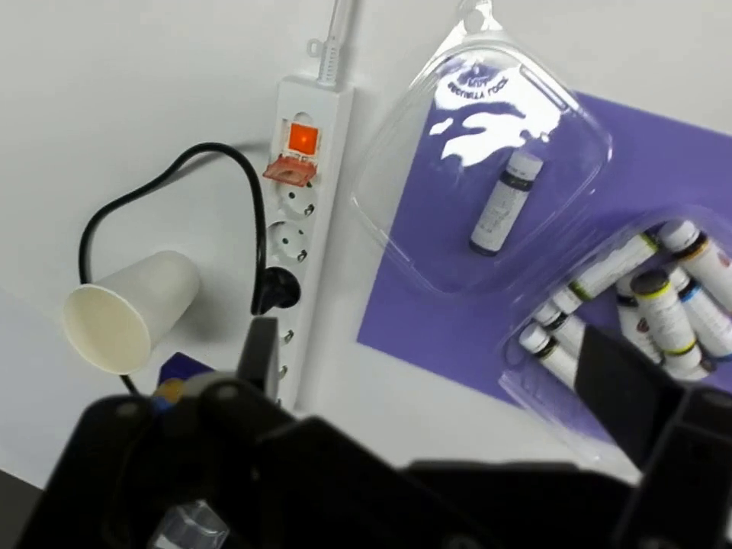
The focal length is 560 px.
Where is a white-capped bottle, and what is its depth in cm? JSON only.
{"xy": [731, 287], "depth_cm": 37.9}
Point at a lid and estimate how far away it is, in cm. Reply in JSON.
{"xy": [677, 233], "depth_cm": 37.4}
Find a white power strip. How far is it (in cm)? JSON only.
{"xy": [311, 105], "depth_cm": 40.7}
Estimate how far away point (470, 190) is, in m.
0.43
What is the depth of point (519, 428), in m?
0.52
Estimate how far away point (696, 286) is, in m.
0.39
